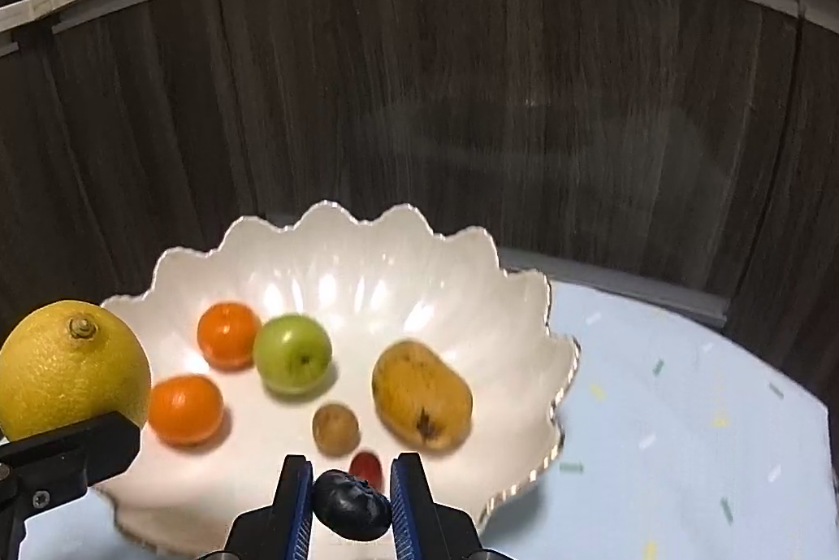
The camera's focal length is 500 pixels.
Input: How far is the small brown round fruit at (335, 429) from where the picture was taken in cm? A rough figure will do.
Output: The small brown round fruit at (335, 429) lies at roughly 27 cm from the camera.
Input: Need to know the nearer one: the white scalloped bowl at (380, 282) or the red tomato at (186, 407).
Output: Of the white scalloped bowl at (380, 282) and the red tomato at (186, 407), the lower depth value goes to the red tomato.
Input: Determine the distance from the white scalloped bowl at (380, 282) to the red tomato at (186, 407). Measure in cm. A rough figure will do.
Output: As the crow flies, the white scalloped bowl at (380, 282) to the red tomato at (186, 407) is 17 cm.
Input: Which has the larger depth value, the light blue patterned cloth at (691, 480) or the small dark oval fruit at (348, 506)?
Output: Given the light blue patterned cloth at (691, 480) and the small dark oval fruit at (348, 506), the farther one from the lens is the light blue patterned cloth.
